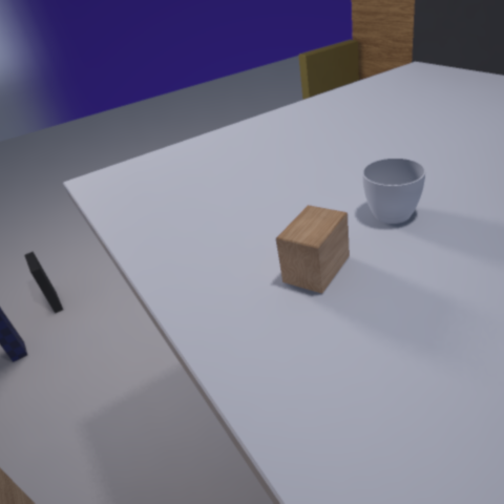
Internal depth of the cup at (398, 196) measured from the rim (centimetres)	5.6
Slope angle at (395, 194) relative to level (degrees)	86
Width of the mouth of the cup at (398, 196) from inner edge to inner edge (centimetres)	6.9
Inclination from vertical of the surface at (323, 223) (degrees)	90
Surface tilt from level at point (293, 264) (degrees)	90
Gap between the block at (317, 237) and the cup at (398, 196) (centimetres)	6.5
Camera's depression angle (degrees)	35
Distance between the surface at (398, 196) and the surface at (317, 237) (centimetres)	12.8
